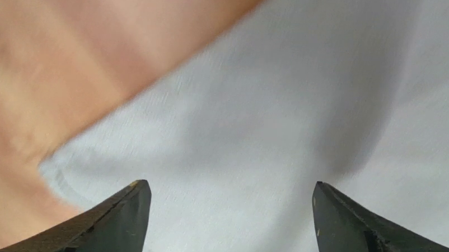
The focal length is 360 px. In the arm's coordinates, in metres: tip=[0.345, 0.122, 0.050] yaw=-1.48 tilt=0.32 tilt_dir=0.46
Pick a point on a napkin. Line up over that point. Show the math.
Napkin: at (374, 66)
Where the gripper would land: (240, 144)
Offset right in the image ≈ 0.054 m
Offset up in the image ≈ 0.044 m
Image right, in the arm's axes = (cos(yaw), sin(yaw)) = (cos(-1.48), sin(-1.48)) = (0.091, -0.996)
Image up, in the arm's axes = (-sin(yaw), cos(yaw)) = (0.996, 0.091)
Move = offset right × image right + offset up × image up = 0.054 × (0.091, -0.996) + 0.044 × (0.996, 0.091) = (0.049, -0.050) m
Goal = tip + move = (0.345, 0.122) + (0.049, -0.050) = (0.394, 0.072) m
Length of the move = √(0.049² + (-0.050)²) = 0.070 m
Lined up before moving (within 0.02 m)? 0.070 ≥ 0.02, so no
